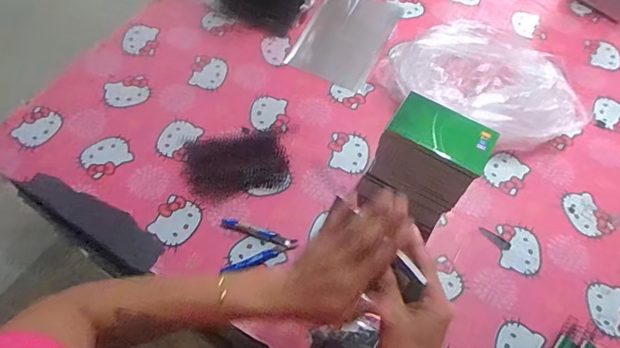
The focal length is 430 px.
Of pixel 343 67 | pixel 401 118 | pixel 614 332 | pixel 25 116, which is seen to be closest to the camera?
pixel 401 118

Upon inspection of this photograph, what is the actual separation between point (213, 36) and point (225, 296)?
627 millimetres

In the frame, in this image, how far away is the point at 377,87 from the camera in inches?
33.84

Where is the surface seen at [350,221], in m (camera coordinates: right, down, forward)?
(0.041, 0.047, 0.432)

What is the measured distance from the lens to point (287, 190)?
74.1 cm

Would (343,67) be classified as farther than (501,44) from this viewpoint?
Yes

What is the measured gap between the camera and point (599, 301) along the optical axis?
26.87 inches

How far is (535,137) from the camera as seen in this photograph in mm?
771

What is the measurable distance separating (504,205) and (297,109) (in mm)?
407

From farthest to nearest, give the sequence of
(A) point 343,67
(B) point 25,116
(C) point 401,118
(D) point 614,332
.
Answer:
(A) point 343,67, (B) point 25,116, (D) point 614,332, (C) point 401,118

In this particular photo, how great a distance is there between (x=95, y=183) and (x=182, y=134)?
0.549 ft

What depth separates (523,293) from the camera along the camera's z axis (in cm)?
68.3

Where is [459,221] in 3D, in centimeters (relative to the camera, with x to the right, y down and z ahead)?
(25.1, 8.0, 72.8)

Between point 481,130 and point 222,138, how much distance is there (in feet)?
1.44

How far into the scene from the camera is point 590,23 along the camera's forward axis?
100.5 centimetres

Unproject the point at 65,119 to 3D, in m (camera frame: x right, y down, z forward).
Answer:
(-0.446, -0.100, 0.794)

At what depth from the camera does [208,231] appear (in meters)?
0.70

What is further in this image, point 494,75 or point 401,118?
point 494,75

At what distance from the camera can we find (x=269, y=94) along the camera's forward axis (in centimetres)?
84.3

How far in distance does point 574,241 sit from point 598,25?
1.878 feet

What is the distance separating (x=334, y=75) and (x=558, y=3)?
0.55 m

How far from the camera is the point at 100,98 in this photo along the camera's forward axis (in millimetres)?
818
